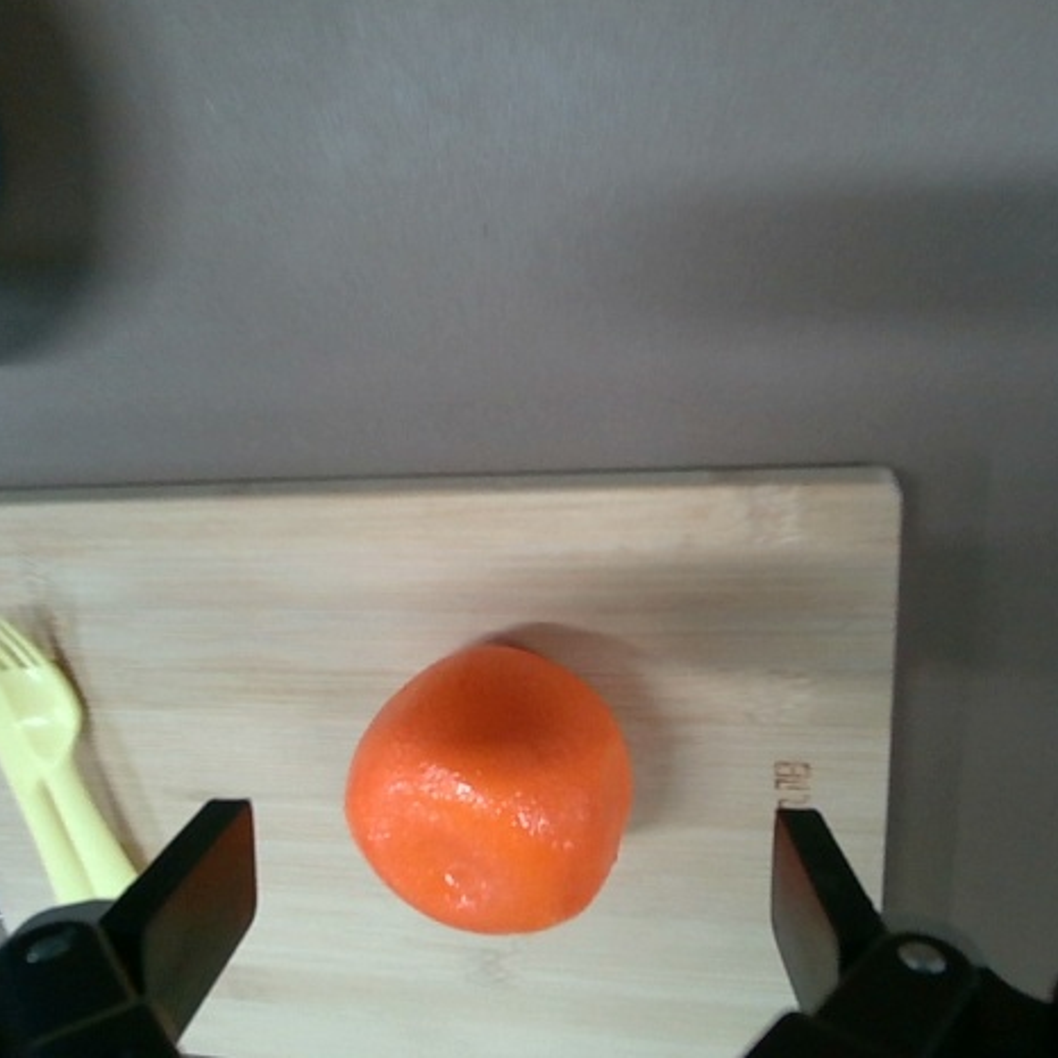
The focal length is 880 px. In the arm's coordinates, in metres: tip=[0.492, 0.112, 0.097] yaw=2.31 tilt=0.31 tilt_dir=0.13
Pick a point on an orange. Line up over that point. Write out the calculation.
Orange: pixel (489, 786)
Going straight down, the gripper lands at: (592, 632)
Error right in the picture ≈ -0.016 m
Error up in the picture ≈ -0.013 m
Picture right, in the arm's axes = (cos(yaw), sin(yaw)) = (cos(2.31), sin(2.31)) = (-0.674, 0.739)
Picture up, in the arm's axes = (-sin(yaw), cos(yaw)) = (-0.739, -0.674)
Move = error right × picture right + error up × picture up = -0.016 × (-0.674, 0.739) + (-0.013) × (-0.739, -0.674) = (0.020, -0.003) m
Target = tip + move = (0.492, 0.112) + (0.020, -0.003) = (0.512, 0.109) m
Distance to move = √(0.020² + (-0.003)²) = 0.02022 m
Lined up already (within 0.02 m)? 0.02022 ≥ 0.02, so no
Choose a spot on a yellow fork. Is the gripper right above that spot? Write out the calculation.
Yellow fork: pixel (30, 718)
Going straight down, the gripper lands at: (592, 632)
Error right in the picture ≈ -0.188 m
Error up in the picture ≈ -0.042 m
Picture right, in the arm's axes = (cos(yaw), sin(yaw)) = (cos(2.31), sin(2.31)) = (-0.674, 0.739)
Picture up, in the arm's axes = (-sin(yaw), cos(yaw)) = (-0.739, -0.674)
Move = error right × picture right + error up × picture up = -0.188 × (-0.674, 0.739) + (-0.042) × (-0.739, -0.674) = (0.158, -0.111) m
Target = tip + move = (0.492, 0.112) + (0.158, -0.111) = (0.650, 0.001) m
Distance to move = √(0.158² + (-0.111)²) = 0.193 m
Lined up (within 0.02 m)? 0.193 ≥ 0.02, so no
